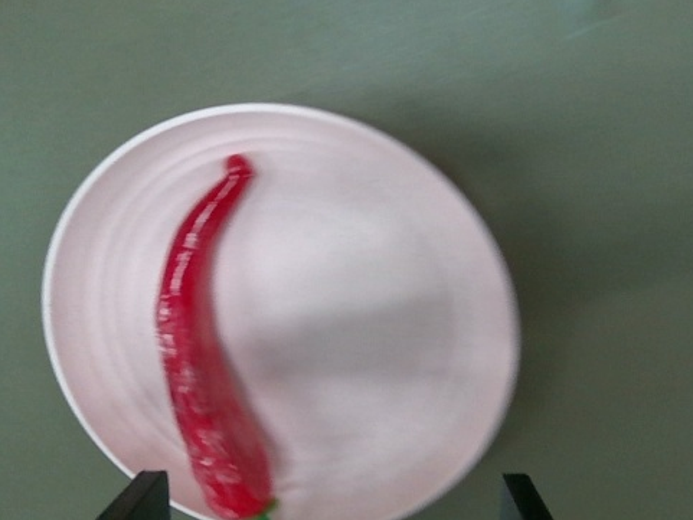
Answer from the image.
Looking at the image, are the gripper's fingertips to the left or to the right of the red chili pepper?
A: right
B: left
Answer:
A: right
If the pink plate at 381,340 were picked up and set down at the red chili pepper, which way would it have moved across the image: left or right?
A: right
B: left
Answer:
B: left
